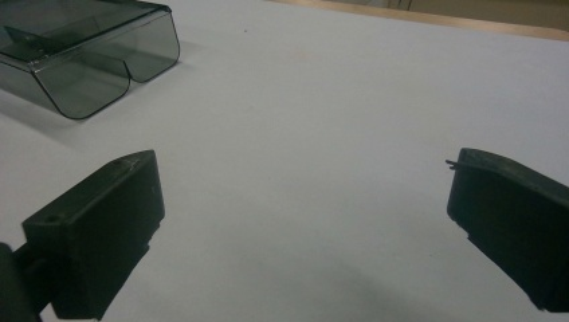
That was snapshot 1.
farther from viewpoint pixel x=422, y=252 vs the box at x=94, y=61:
The box at x=94, y=61
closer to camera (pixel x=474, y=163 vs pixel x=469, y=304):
Pixel x=474, y=163
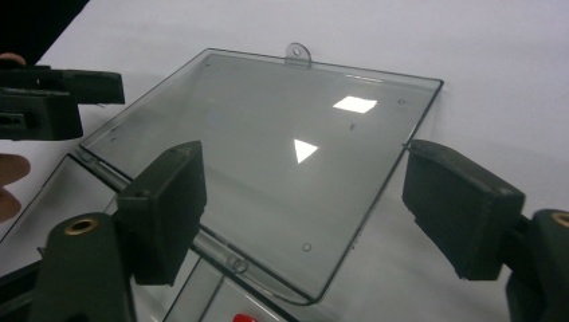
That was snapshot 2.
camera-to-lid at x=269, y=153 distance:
176 millimetres
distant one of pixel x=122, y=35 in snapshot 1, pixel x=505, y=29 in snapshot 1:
Pixel x=505, y=29 in snapshot 1
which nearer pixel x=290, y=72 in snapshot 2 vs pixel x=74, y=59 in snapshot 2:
Pixel x=290, y=72 in snapshot 2
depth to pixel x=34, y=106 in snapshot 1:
237 millimetres
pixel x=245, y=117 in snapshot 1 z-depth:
215 millimetres
